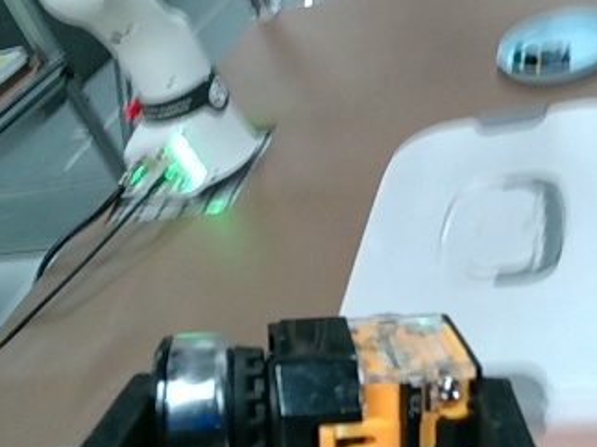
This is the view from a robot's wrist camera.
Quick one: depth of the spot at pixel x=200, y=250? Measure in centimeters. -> The depth is 95.4 centimeters.
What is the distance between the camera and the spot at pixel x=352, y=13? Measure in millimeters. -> The camera is 1448 millimeters from the spot at pixel x=352, y=13.
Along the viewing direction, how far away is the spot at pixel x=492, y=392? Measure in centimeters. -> The spot at pixel x=492, y=392 sits about 14.5 centimeters away.
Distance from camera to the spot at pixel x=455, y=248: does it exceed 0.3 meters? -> Yes
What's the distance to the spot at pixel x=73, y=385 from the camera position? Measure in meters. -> About 0.838 meters.
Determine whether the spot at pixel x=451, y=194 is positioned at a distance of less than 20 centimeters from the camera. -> No
